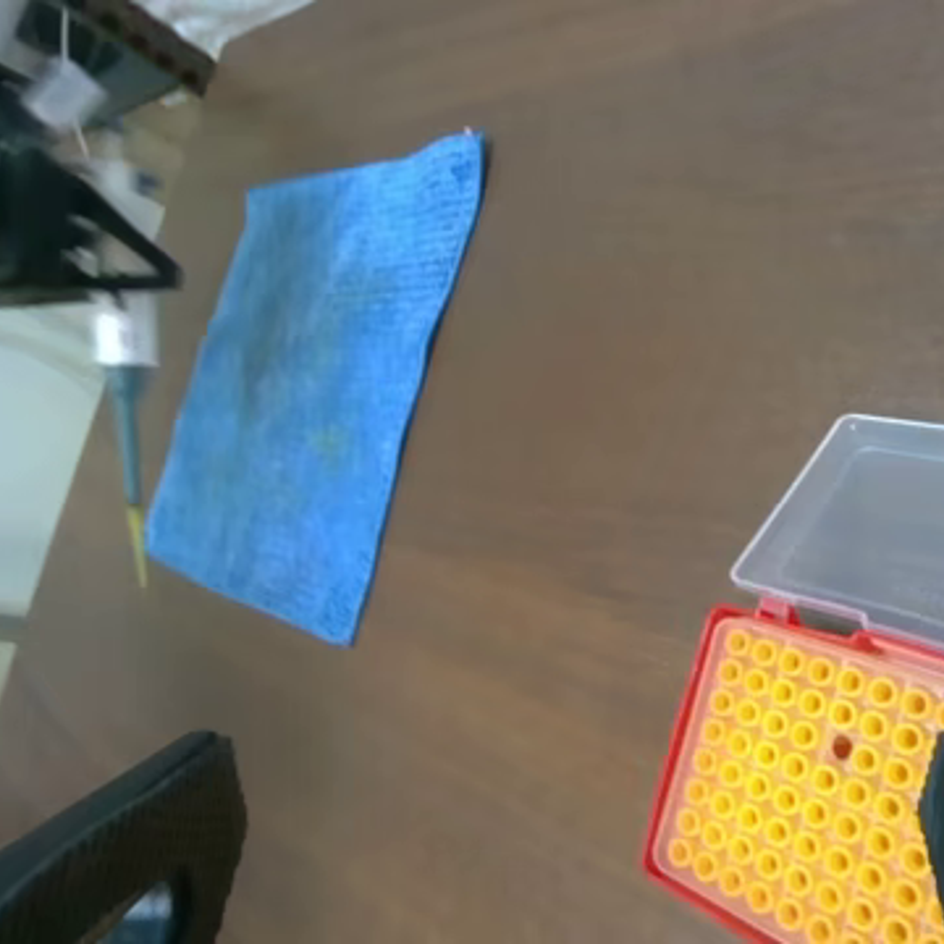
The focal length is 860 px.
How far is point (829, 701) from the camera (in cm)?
23.7
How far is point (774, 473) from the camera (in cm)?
33.2
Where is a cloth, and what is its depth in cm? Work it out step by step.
Pixel: (266, 515)
Edges: (244, 602), (369, 166)
Size in pixels = √((369 - 244)² + (602 - 166)²) = 454 px
Physical size ≈ 30.6 cm
Distance from the camera = focal length × physical size / size in pixels = 860 × 30.6 / 454 = 58.0 cm
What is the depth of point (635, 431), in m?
0.38
